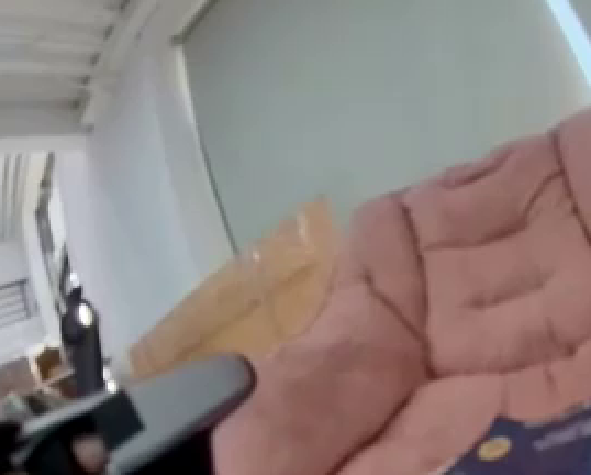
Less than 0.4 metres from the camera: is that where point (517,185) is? no
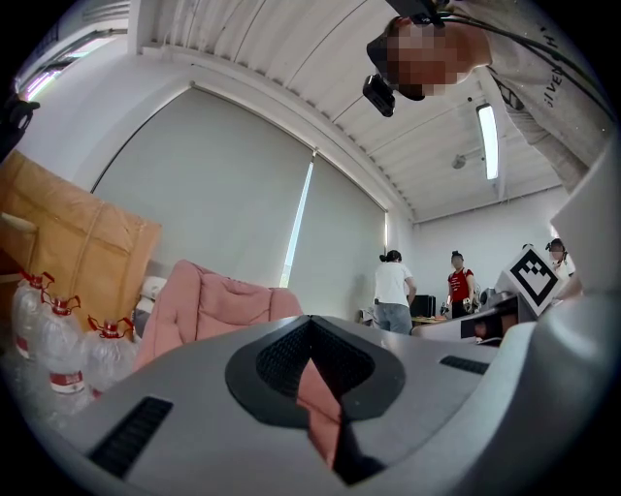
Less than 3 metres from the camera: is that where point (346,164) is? yes
